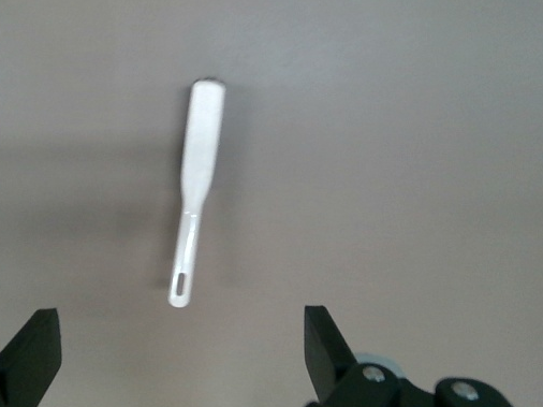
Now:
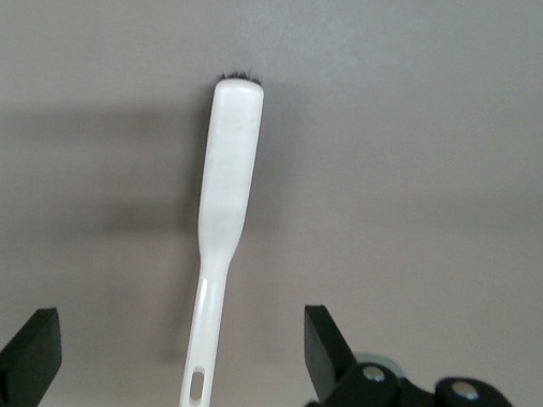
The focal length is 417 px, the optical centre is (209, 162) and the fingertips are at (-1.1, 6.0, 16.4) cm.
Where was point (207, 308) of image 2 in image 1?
[188, 232]
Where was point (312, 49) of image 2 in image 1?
[259, 63]
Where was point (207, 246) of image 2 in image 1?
[187, 189]
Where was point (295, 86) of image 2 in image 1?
[247, 87]
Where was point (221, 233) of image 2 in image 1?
[198, 181]
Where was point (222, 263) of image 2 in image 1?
[199, 201]
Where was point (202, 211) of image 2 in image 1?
[184, 166]
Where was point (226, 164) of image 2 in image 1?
[200, 136]
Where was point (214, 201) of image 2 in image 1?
[192, 160]
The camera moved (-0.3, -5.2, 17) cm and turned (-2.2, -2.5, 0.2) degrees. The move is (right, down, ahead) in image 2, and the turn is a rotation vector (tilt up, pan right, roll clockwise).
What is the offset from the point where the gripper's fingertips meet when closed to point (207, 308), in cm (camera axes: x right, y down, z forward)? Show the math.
Same point in image 1: (188, 232)
Lens distortion: small
Corrected for the turn = (188, 232) rotated by (2.2, 2.5, -0.2) degrees = (206, 216)
Shift in y = 216 − 308 = -92 px
Pixels from centre = 216 − 162 = 54 px
Depth = (focal length × move down − pixels from centre × move ahead) / shift = (417 × (-5.2) − 54 × 17) / (-92) = (-2168.4 − 918) / (-92) = -3086.4 / (-92) = 33.5 cm
Right of the camera = (x − centre x) × depth / focal length = (207 − 209) × 33.5 / 417 = -0.2 cm
Down from the camera = (y − centre y) × depth / focal length = (308 − 162) × 33.5 / 417 = 11.7 cm
From the fingertips = (right, down, depth) − fingertips = (-0.2, 11.7, 33.5) − (-1.1, 6.0, 16.4) = (0.9, 5.7, 17.1) cm
Between the fingers? no
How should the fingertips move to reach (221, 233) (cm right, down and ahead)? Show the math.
Same point in image 1: (198, 181)
Lens distortion: small
Corrected for the turn = (198, 181) rotated by (2.2, 2.5, -0.2) degrees = (216, 165)
Shift in y = 165 − 233 = -68 px
Pixels from centre = 165 − 162 = 3 px
Depth = (focal length × move down − pixels from centre × move ahead) / shift = (417 × (-5.2) − 3 × 17) / (-68) = (-2168.4 − 51) / (-68) = -2219.4 / (-68) = 32.6 cm
Right of the camera = (x − centre x) × depth / focal length = (221 − 209) × 32.6 / 417 = 0.9 cm
Down from the camera = (y − centre y) × depth / focal length = (233 − 162) × 32.6 / 417 = 5.6 cm
From the fingertips = (right, down, depth) − fingertips = (0.9, 5.6, 32.6) − (-1.1, 6.0, 16.4) = (2.0, -0.4, 16.2) cm
Between the fingers? no
